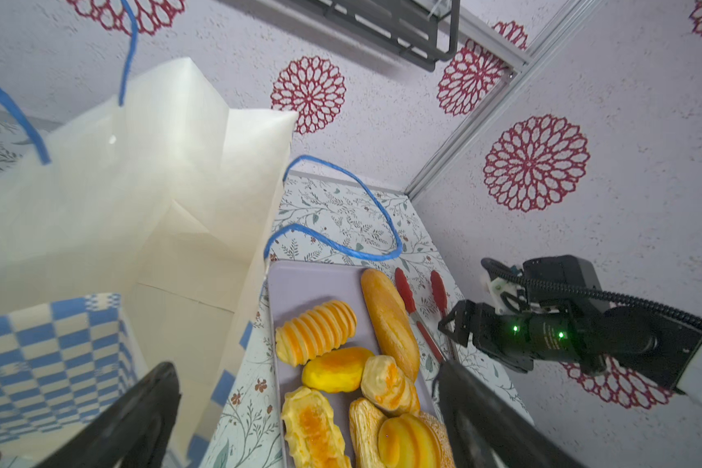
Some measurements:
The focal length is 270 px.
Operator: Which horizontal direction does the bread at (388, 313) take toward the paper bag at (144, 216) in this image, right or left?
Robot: left
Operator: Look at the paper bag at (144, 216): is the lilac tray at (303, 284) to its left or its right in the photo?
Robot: right
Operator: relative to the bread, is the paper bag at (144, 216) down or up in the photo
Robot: up
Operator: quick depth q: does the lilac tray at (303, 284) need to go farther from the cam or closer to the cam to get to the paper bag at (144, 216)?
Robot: closer
